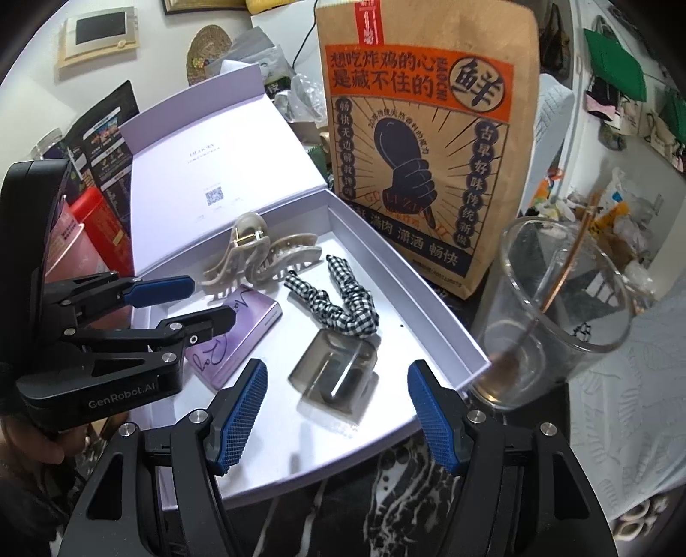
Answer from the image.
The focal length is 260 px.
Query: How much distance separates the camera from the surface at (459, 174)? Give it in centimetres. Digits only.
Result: 14.8
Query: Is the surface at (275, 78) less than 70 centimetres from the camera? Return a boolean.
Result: true
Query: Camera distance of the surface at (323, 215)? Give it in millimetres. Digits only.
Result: 274
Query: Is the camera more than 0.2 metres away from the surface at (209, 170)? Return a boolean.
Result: true
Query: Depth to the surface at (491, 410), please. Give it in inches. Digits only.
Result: 6.1
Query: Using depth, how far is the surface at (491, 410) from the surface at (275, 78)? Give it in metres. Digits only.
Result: 0.637
